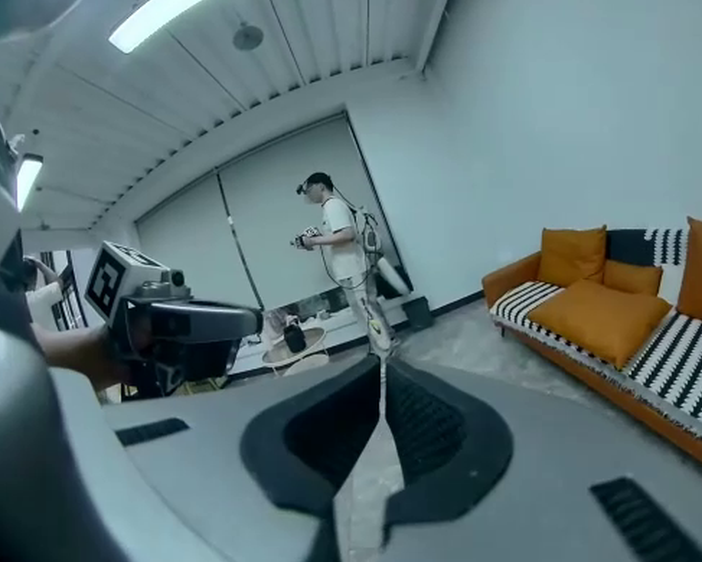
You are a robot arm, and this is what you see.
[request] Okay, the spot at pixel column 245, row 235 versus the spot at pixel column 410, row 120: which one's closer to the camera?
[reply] Of the spot at pixel column 410, row 120 and the spot at pixel column 245, row 235, the one nearer the lens is the spot at pixel column 410, row 120.
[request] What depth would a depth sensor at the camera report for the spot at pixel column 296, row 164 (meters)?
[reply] The spot at pixel column 296, row 164 has a depth from the camera of 2.28 metres.
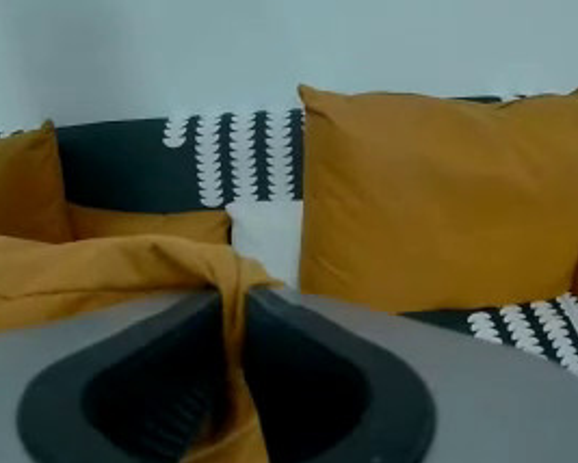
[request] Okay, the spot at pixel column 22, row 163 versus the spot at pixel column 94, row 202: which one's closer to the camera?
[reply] Of the spot at pixel column 94, row 202 and the spot at pixel column 22, row 163, the one nearer the lens is the spot at pixel column 22, row 163.
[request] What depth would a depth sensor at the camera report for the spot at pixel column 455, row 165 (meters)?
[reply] The spot at pixel column 455, row 165 has a depth from the camera of 0.43 metres.
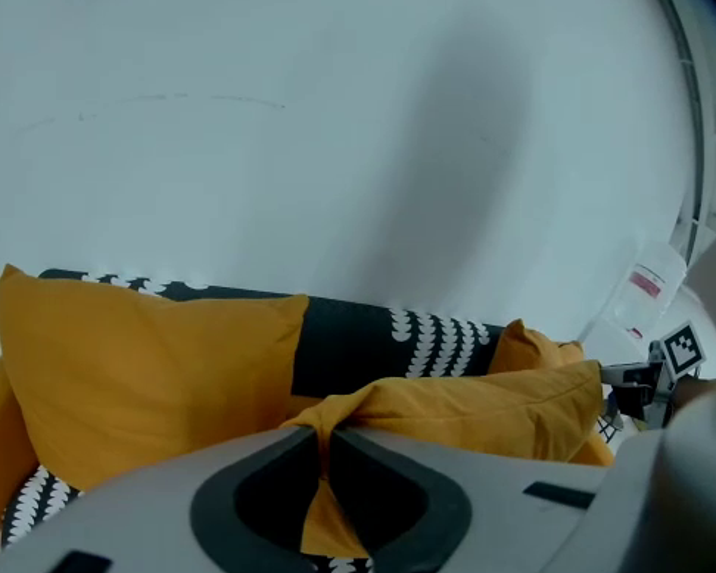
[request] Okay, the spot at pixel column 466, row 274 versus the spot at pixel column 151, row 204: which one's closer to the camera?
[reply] Of the spot at pixel column 151, row 204 and the spot at pixel column 466, row 274, the one nearer the lens is the spot at pixel column 151, row 204.
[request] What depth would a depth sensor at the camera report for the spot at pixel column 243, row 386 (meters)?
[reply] The spot at pixel column 243, row 386 has a depth from the camera of 0.20 metres.
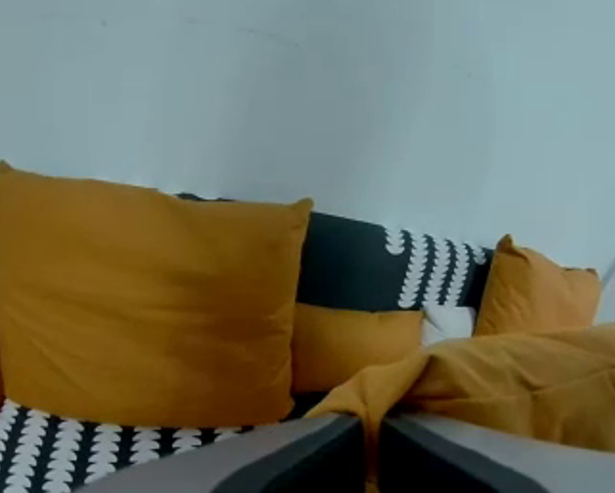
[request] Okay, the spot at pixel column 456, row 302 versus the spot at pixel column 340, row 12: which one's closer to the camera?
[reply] Of the spot at pixel column 340, row 12 and the spot at pixel column 456, row 302, the one nearer the lens is the spot at pixel column 340, row 12.
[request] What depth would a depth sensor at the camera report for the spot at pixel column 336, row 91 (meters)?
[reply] The spot at pixel column 336, row 91 has a depth from the camera of 0.49 metres.
